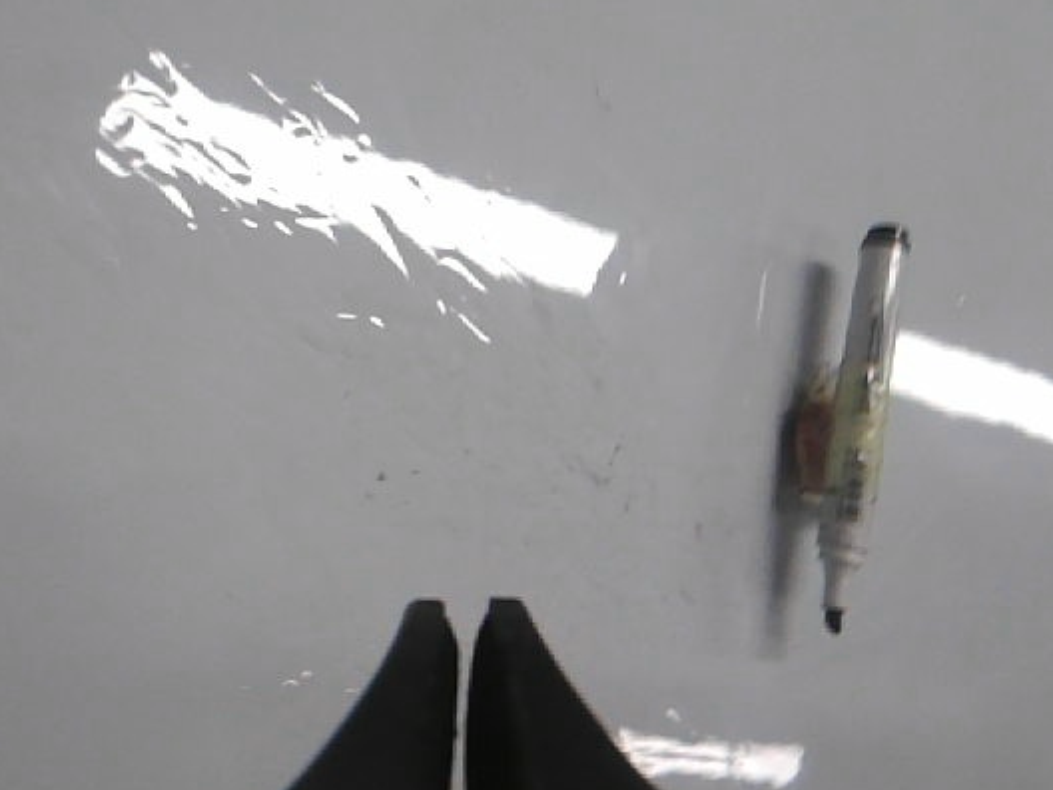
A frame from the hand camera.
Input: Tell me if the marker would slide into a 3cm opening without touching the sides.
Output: yes
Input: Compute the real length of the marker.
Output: 13cm
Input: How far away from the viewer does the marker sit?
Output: 30cm
